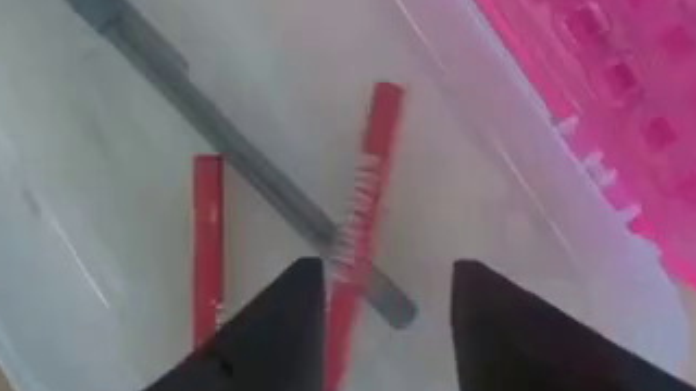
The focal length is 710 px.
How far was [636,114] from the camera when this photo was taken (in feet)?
0.606

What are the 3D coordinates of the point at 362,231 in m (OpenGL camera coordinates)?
(0.004, -0.009, -0.188)

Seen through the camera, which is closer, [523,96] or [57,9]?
[523,96]

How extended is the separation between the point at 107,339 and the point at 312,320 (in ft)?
0.422

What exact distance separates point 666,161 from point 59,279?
16.6cm

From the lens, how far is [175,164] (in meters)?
0.192

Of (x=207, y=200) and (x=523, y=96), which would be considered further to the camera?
(x=207, y=200)

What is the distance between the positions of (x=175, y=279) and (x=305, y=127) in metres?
0.055

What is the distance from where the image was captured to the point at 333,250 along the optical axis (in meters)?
0.189

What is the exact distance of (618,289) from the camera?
0.165 metres

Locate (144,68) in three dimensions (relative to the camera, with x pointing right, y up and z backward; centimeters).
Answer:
(-5.6, 3.5, -19.2)

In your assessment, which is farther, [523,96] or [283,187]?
[283,187]

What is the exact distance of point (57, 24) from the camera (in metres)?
0.193

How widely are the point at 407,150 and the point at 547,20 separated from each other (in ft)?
0.163

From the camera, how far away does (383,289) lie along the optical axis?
18.8 centimetres

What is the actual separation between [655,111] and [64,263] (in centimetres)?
16.4

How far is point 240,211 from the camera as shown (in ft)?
0.627

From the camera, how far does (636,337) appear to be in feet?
0.521

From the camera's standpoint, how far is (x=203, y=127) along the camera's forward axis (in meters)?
0.191

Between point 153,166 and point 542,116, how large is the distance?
10.3cm

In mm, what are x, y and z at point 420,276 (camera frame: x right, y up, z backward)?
(19, -21, -188)
